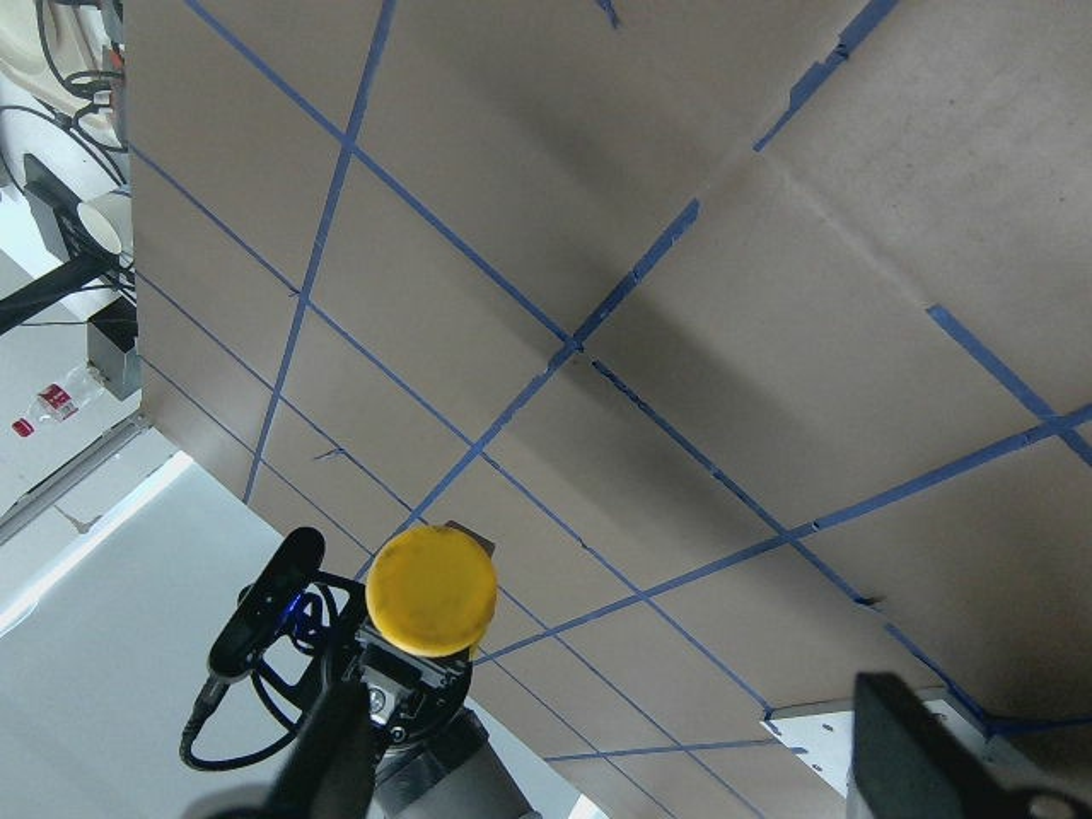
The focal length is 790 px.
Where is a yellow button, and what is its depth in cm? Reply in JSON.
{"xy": [430, 589], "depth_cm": 32.4}
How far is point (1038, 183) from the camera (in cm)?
38.2
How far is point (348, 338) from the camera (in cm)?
83.8
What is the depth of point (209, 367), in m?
1.101
